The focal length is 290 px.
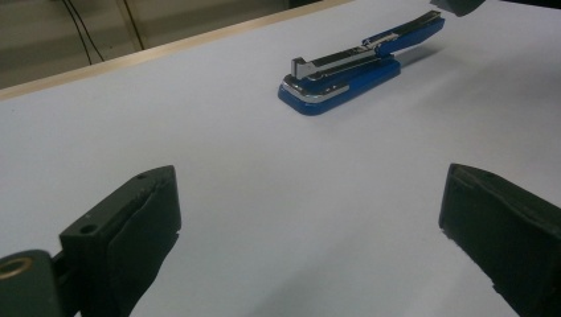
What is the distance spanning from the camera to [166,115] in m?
0.27

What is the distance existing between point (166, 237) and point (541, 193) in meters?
0.23

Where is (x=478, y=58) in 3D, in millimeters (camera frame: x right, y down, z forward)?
(228, -116, 329)

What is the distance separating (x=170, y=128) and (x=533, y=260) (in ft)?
0.82

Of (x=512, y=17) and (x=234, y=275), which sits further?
(x=512, y=17)

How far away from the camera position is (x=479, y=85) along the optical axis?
0.29m

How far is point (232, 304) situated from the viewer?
0.14m

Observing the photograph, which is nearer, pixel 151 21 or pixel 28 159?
pixel 28 159

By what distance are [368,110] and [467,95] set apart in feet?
0.33

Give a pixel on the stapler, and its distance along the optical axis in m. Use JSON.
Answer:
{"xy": [349, 73], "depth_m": 0.278}

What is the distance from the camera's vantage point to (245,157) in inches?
8.75

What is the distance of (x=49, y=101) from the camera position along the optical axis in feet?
0.98

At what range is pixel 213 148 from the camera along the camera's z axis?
0.763 feet

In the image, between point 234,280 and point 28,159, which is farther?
point 28,159

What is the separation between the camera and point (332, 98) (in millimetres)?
261

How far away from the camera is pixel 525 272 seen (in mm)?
65

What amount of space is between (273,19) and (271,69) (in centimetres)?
25.1

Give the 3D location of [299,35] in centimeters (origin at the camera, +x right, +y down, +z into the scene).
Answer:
(2.7, -17.5, 40.4)
